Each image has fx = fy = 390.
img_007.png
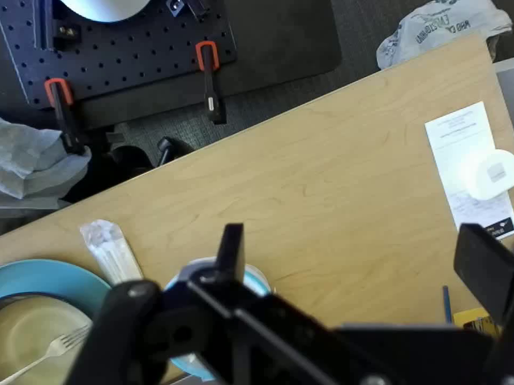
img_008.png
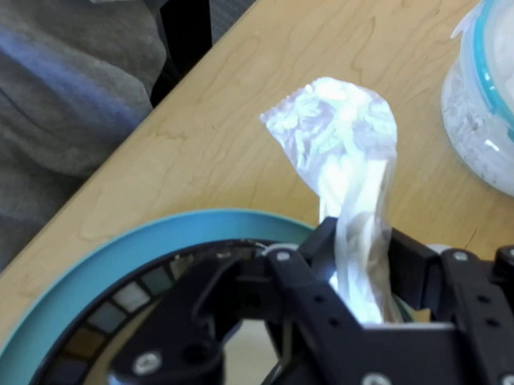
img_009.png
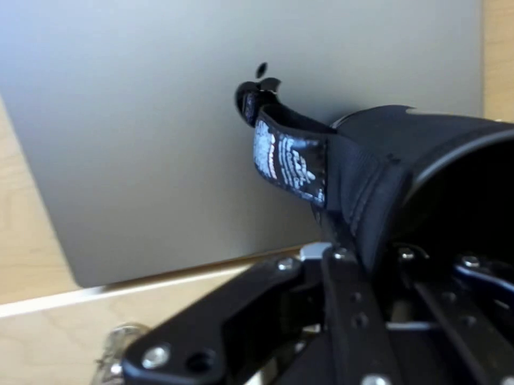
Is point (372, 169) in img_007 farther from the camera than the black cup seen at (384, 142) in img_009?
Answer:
Yes
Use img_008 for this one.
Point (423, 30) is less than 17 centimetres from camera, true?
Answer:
No
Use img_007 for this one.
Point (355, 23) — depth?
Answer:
133.6 centimetres
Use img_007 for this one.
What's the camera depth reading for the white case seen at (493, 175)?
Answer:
57.1 centimetres
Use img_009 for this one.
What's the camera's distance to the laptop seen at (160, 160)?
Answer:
30.8 centimetres
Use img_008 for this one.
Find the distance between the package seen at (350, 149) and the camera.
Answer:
16.4 centimetres
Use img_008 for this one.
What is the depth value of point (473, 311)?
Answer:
8.8 centimetres
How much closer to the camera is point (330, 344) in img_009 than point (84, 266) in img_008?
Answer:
15.1 centimetres
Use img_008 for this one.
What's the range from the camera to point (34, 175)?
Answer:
26.3 centimetres
